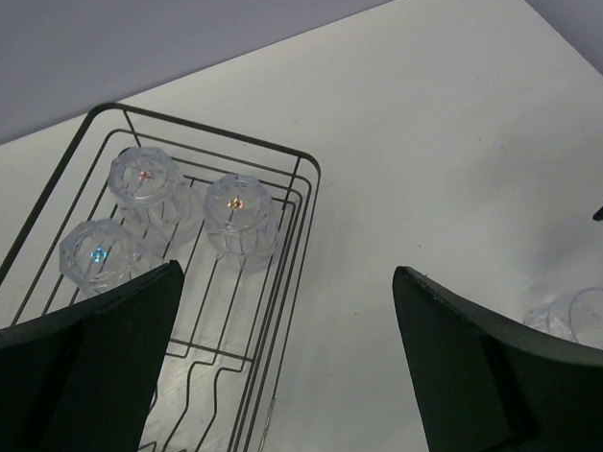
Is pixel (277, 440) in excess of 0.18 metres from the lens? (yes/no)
Yes
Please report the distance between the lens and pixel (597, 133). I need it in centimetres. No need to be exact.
59 centimetres
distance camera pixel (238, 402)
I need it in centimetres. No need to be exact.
40 centimetres
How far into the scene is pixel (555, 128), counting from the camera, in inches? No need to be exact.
23 inches
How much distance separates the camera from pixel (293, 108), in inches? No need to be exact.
22 inches
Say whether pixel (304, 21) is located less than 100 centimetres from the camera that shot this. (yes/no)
Yes
